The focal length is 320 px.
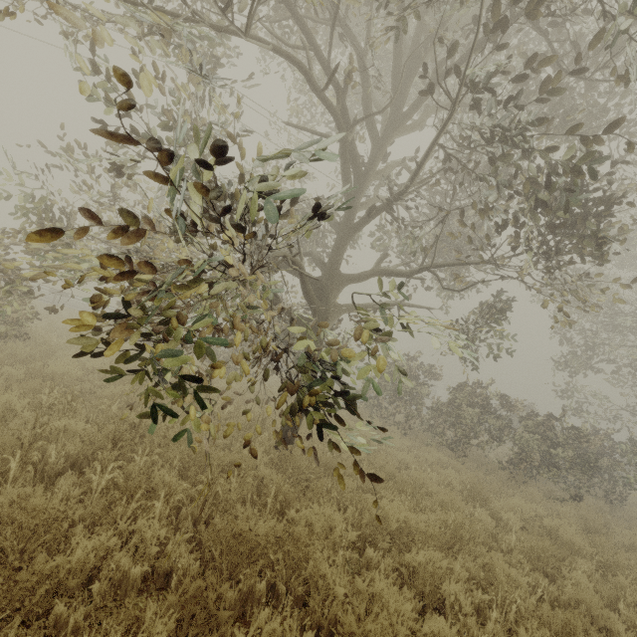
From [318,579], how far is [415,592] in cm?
181

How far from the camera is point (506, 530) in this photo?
6969 millimetres

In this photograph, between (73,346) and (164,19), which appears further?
(73,346)

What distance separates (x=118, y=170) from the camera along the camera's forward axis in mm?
4383

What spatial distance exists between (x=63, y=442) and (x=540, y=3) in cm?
801

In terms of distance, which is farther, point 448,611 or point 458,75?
point 458,75

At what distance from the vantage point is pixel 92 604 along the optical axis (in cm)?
249

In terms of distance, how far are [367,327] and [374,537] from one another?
3.95 metres

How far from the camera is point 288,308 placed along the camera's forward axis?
3.35m

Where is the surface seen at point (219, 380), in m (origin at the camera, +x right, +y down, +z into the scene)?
(-3.52, 2.21, 11.34)

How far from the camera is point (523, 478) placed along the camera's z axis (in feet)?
35.6

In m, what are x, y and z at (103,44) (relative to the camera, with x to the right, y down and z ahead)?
(-1.55, -1.97, 2.29)

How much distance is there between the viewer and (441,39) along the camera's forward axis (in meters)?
4.19

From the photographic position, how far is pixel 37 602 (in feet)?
8.11

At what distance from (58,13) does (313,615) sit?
16.6 feet

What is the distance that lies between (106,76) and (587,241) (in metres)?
7.42

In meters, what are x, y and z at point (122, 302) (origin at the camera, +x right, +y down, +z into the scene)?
(-1.45, -0.12, 2.35)

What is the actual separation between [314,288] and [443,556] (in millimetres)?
5417

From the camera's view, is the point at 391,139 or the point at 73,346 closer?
the point at 391,139

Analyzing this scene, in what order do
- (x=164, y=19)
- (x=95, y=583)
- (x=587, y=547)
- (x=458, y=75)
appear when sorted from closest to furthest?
(x=95, y=583) → (x=164, y=19) → (x=458, y=75) → (x=587, y=547)

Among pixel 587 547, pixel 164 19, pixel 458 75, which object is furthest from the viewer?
pixel 587 547

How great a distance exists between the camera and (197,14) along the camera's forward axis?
3.95 meters

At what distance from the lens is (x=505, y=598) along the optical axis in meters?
4.42
